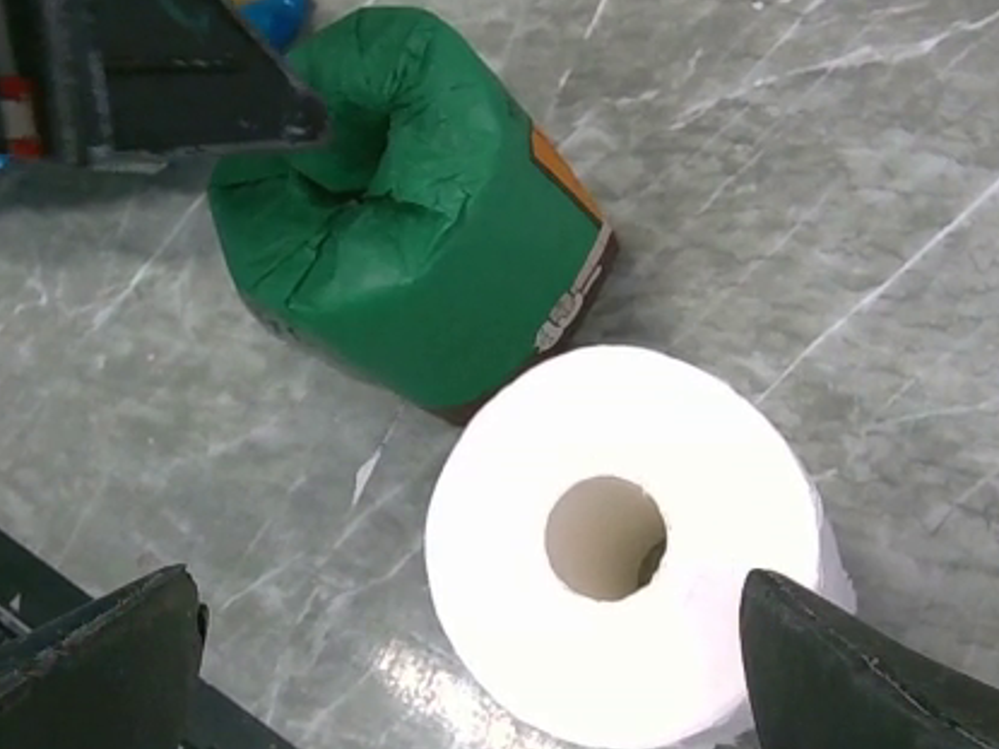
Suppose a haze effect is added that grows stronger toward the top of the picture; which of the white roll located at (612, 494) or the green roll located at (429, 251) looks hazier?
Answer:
The green roll.
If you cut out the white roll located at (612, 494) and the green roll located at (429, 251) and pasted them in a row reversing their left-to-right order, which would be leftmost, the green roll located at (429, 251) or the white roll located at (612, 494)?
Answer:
The white roll.
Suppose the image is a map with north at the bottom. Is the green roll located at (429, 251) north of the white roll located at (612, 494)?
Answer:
No.
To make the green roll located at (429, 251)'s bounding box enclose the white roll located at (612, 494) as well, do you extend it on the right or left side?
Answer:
Right.
